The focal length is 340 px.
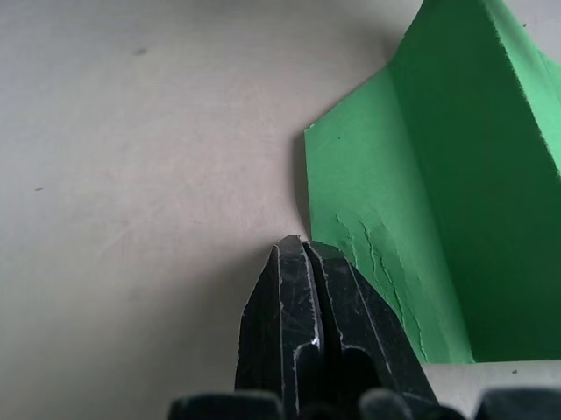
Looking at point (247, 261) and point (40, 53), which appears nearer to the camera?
point (247, 261)

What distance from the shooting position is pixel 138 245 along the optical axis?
0.105 metres

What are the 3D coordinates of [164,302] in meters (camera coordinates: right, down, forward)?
(-0.033, 0.027, 0.098)

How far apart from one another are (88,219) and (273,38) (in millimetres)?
104

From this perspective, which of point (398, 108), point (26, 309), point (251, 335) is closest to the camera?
point (251, 335)

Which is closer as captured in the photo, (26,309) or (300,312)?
(300,312)

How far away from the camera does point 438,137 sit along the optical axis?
0.346 ft

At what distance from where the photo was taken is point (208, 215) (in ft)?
0.364

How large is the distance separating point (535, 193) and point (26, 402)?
132 millimetres

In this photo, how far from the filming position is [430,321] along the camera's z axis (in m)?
0.090

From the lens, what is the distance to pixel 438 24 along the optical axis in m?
0.109

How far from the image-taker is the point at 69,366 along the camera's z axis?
0.090 m

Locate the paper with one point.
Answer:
(438, 175)

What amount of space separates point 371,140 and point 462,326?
0.207ft

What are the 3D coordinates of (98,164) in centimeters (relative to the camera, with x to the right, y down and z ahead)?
(-6.3, -1.5, 11.8)

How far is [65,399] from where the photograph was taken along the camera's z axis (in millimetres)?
86

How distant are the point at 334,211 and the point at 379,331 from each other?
5.0 centimetres

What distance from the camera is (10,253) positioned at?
0.341 ft
